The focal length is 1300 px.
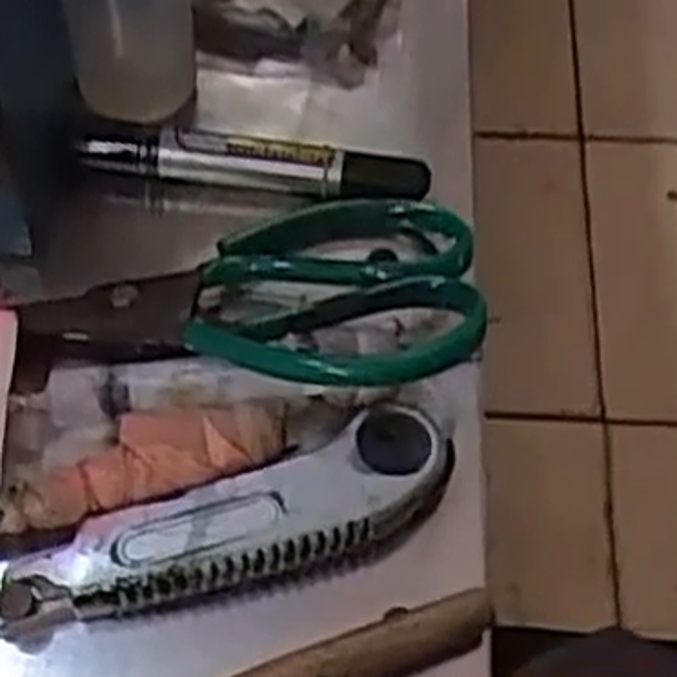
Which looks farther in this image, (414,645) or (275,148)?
(275,148)

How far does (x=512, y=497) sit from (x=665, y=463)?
16.8cm

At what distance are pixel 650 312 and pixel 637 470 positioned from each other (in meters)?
0.276

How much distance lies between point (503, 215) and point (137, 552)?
121.1 centimetres

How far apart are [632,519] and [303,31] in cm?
93.9

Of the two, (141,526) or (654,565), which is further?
(654,565)

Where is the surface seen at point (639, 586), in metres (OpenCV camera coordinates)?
(0.306, 0.254, 1.342)

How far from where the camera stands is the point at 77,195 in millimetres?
507

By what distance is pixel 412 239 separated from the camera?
1.622ft

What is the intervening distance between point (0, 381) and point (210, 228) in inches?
4.90

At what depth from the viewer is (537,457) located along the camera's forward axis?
1.406 meters

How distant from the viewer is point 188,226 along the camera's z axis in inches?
20.26

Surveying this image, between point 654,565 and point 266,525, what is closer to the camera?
point 266,525

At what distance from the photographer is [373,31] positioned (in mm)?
550

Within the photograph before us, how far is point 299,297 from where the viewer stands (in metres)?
0.475

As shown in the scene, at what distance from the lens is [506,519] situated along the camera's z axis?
1.370 meters

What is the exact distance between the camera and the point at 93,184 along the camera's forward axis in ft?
1.669

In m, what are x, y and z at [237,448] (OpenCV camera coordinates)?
(-0.032, 0.035, 0.412)

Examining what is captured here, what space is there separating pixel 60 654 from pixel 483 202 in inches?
48.64

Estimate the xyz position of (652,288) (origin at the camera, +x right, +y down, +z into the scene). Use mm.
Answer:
(375, -58, 1613)

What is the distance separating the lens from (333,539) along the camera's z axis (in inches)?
15.88

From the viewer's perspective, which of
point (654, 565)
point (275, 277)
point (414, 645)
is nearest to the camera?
point (414, 645)

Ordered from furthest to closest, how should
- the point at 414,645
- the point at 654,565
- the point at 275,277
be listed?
the point at 654,565 → the point at 275,277 → the point at 414,645
